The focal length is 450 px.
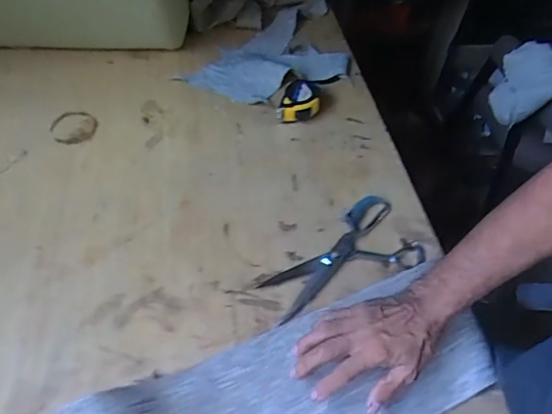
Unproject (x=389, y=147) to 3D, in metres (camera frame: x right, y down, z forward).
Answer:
(0.198, -0.104, 0.780)

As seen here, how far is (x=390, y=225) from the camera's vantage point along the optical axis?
677mm

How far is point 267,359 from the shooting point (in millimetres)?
552

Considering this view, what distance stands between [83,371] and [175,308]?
0.123 metres

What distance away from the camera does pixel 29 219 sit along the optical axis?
65.8cm

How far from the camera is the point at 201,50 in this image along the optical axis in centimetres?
91.8

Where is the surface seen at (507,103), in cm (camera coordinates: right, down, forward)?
(58.8, -26.2, 112.7)

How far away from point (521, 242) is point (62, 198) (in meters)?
0.615

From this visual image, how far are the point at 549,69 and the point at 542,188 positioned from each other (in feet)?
2.838

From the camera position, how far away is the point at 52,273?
60.9cm

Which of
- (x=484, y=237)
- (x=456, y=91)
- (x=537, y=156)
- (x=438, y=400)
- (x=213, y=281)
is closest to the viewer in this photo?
(x=484, y=237)

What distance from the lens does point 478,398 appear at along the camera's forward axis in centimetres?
53.4

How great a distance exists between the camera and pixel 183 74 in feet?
2.831

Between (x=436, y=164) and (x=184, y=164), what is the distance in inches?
55.37

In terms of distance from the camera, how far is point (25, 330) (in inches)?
22.02

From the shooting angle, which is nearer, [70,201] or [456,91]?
[70,201]

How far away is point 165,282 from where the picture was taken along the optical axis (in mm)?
610

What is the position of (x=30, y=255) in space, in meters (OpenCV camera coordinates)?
(-0.329, 0.065, 0.622)

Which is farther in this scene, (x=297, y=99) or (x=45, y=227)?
(x=297, y=99)

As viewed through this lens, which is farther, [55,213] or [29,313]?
[55,213]

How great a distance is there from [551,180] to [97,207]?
58.8cm

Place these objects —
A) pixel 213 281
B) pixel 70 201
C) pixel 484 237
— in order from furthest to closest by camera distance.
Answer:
1. pixel 70 201
2. pixel 213 281
3. pixel 484 237

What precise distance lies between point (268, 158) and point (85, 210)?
292mm
